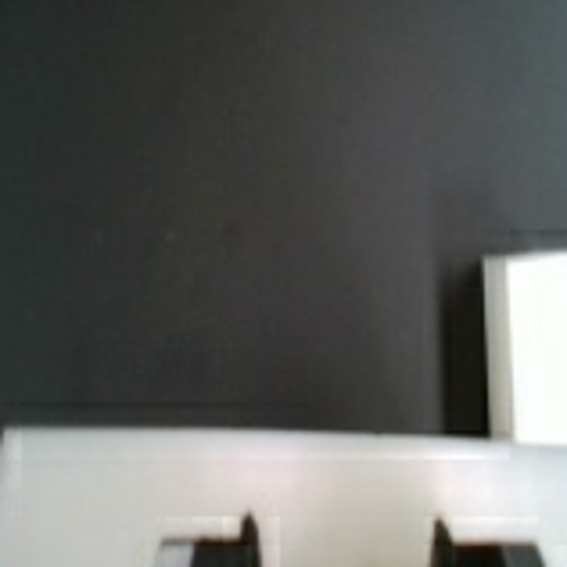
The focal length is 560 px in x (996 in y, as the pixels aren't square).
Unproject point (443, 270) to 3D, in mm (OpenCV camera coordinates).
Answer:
(63, -3, 219)

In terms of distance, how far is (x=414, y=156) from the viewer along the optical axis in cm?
21.9

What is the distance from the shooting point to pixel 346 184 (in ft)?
0.727

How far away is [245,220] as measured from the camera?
0.225 metres

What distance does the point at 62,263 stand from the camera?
0.231 meters

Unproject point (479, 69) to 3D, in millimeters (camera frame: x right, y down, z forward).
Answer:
(76, -47, 217)

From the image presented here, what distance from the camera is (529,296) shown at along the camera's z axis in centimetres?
18.9

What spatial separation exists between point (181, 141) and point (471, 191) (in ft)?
0.377

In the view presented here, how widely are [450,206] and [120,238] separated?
5.14 inches

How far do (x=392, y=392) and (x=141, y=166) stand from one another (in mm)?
111

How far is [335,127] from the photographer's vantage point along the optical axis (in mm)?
222

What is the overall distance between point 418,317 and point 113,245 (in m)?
0.122

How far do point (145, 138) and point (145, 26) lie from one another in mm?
25

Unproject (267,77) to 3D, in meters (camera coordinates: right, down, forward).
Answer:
(-0.006, -0.046, 0.224)

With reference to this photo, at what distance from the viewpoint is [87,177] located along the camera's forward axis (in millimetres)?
230

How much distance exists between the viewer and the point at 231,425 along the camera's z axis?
22.7 centimetres

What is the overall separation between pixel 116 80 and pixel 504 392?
16.2 centimetres

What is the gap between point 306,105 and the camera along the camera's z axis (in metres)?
0.223
